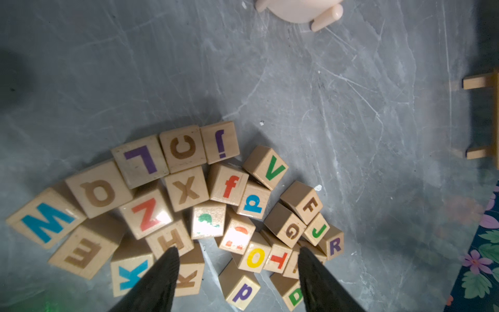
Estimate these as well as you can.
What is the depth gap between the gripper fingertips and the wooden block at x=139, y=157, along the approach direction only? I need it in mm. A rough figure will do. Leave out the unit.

49

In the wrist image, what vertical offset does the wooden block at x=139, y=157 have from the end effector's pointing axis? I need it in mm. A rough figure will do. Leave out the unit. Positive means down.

-32

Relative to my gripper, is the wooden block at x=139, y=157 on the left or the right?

left

